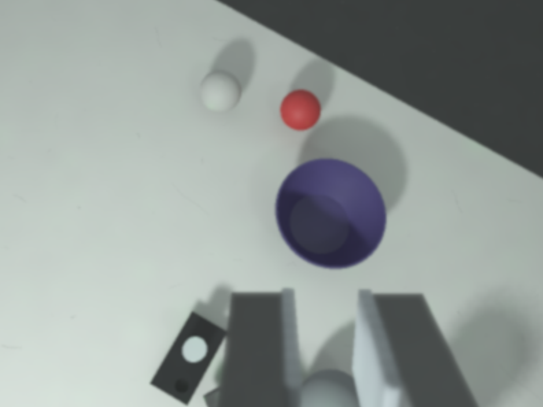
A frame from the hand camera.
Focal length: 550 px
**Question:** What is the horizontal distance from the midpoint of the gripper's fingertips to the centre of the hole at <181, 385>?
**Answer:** Approx. 2.8 centimetres

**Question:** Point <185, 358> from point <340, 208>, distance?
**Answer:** Approx. 19.4 centimetres

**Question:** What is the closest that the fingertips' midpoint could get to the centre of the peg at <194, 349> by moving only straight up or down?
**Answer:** Approx. 1.4 centimetres

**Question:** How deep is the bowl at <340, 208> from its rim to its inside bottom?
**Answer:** Approx. 4.1 centimetres

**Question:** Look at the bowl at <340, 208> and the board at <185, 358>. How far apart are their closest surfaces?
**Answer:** Approx. 8.5 centimetres

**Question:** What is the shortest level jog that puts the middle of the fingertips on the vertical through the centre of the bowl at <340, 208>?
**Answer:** Approx. 15.6 centimetres

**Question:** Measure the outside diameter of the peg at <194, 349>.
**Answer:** Approx. 1.8 centimetres

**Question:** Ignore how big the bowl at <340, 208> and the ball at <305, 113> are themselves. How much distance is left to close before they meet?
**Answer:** Approx. 4.3 centimetres

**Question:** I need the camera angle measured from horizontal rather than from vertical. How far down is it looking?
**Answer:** Approx. 71 deg

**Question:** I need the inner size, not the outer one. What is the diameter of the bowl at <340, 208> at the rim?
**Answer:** Approx. 9.5 centimetres

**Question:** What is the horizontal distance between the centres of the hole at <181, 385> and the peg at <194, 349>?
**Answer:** Approx. 2.8 centimetres

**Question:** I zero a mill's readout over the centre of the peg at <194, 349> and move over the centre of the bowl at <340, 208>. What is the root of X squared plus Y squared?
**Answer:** Approx. 15.9 centimetres

